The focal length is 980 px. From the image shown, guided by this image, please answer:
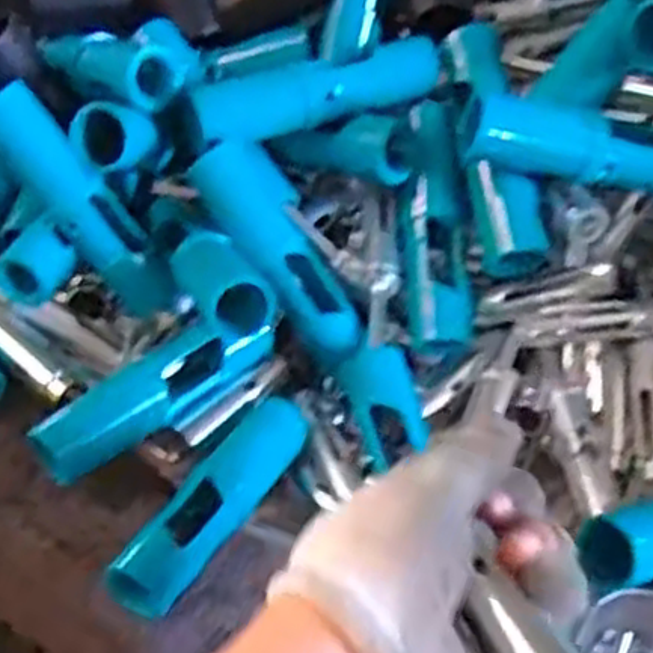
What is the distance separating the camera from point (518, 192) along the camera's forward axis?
1.591 feet

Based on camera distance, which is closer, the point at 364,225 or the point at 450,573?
the point at 450,573

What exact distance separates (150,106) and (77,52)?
70 millimetres

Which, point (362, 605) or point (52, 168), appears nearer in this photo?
point (362, 605)

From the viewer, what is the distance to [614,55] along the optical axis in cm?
49.0

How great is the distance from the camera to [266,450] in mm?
444

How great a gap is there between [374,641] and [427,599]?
0.072ft

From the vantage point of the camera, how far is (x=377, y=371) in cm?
44.7

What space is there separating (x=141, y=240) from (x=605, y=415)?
0.237 m

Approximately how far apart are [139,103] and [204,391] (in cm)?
13.9

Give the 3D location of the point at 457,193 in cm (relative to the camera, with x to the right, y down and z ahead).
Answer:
(6.2, -6.1, 49.1)

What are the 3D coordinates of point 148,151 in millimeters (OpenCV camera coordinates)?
(-87, -83, 484)

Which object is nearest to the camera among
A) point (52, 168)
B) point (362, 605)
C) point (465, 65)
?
point (362, 605)

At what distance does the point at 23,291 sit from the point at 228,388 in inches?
4.25

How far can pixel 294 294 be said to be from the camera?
48.0 cm

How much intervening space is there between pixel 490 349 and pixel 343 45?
17.3 cm

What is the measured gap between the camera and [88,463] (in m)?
0.419

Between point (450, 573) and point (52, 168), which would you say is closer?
point (450, 573)

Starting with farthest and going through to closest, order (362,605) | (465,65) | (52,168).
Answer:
(465,65), (52,168), (362,605)

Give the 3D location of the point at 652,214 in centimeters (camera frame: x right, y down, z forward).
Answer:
(15.8, -5.2, 50.8)

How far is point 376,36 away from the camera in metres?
0.530

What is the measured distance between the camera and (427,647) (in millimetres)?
259

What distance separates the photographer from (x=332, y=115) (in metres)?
0.491
